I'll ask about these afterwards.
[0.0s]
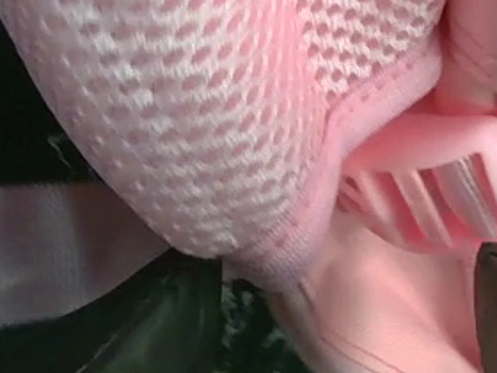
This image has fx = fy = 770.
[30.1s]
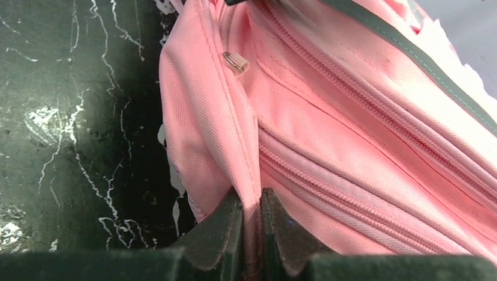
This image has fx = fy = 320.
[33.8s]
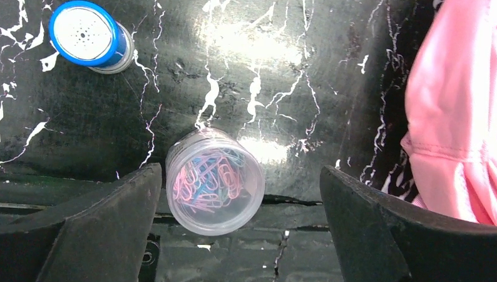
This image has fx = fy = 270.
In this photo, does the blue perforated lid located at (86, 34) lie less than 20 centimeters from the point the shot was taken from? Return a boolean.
True
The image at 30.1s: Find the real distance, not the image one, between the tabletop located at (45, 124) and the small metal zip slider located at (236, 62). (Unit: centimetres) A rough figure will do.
10 centimeters
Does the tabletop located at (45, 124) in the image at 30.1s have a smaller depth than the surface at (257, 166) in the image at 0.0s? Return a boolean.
False
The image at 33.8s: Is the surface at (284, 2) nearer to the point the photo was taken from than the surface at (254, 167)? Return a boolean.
False
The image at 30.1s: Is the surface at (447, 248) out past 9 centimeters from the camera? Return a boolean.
True
